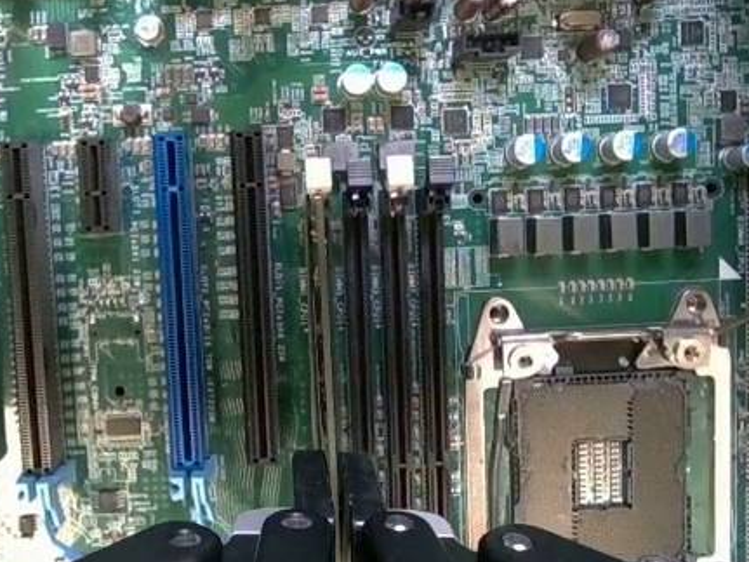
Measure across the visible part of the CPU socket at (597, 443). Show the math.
True size ≈ 7.9 cm
Edges: (465, 448), (734, 439)
Apparent size = √((734 − 465)² + (448 − 439)²) = 269 px
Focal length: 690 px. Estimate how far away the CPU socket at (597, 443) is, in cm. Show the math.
Distance from the camera = focal length × true size ÷ apparent size = 690 × 7.9 ÷ 269 = 20.3 cm
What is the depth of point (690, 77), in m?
0.19
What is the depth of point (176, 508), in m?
0.20
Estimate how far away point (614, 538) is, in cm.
19.6
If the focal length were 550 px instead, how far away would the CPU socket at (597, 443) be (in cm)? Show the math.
Distance from the camera = focal length × true size ÷ apparent size = 550 × 7.9 ÷ 269 = 16.2 cm
